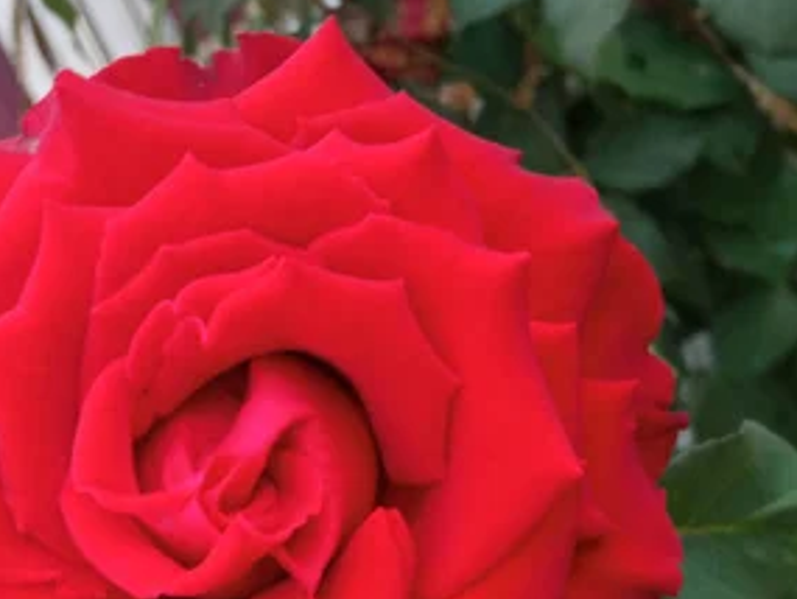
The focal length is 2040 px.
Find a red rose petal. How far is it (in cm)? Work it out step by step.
Pixel: (485, 404)
Edges: (437, 233), (504, 552)
Apparent span = sqrt((504 - 437)^2 + (552 - 233)^2) = 326 px
Physical span ≈ 4.7 cm
Depth = focal length * physical span / apparent span = 2040 * 4.7 / 326 = 29.4 cm
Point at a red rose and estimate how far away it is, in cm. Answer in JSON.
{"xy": [255, 454], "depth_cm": 28.6}
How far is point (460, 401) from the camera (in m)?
0.294
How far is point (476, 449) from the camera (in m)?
0.292
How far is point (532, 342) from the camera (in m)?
0.296
